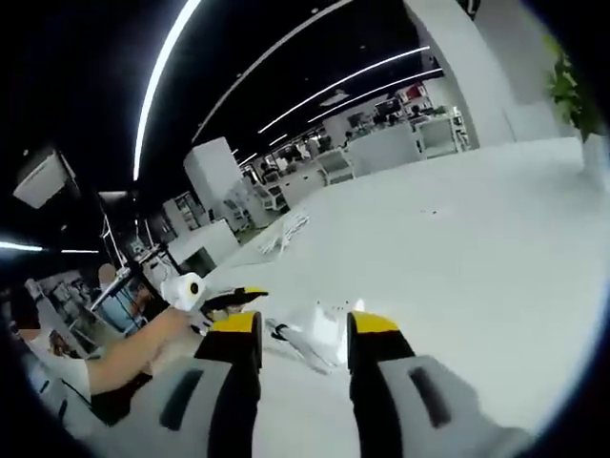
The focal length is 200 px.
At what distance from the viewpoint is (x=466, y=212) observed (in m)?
0.32

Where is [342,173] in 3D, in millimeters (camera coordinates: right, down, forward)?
(503, -710, 2552)

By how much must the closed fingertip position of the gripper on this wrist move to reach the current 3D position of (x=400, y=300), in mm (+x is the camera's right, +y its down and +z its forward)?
(119, 43, 110)

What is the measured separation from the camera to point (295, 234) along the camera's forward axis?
0.67 meters

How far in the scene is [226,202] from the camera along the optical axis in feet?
13.42

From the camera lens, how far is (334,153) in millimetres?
2467

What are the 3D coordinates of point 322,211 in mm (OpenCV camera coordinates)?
(72, -63, 792)

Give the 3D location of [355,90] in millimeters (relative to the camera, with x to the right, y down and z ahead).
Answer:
(1245, -3308, 3932)

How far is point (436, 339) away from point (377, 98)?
16.656 ft

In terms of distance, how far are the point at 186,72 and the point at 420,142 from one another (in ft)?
10.22

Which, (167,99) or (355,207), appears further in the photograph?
(167,99)

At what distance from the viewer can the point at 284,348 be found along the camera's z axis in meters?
0.25

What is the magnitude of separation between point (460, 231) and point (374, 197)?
40.6 cm

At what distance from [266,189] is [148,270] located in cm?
243.6

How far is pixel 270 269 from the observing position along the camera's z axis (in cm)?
50.8

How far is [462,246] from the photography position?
254mm

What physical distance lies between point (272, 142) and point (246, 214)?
218.9cm

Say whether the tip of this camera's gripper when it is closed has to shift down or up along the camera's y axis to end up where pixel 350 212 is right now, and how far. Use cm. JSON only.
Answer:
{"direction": "up", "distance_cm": 10.4}

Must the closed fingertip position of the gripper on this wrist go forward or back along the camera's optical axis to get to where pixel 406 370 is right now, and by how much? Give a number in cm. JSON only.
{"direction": "back", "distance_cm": 7.6}

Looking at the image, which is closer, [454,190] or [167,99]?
[454,190]

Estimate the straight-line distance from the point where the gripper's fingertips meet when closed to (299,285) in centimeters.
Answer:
26.2

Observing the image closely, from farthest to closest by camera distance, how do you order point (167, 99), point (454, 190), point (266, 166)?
point (266, 166), point (167, 99), point (454, 190)

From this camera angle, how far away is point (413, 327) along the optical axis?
0.617 feet

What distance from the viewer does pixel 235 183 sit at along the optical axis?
4.12 meters

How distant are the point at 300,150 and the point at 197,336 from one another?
192.65 inches

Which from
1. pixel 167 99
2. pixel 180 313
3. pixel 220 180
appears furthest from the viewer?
pixel 220 180
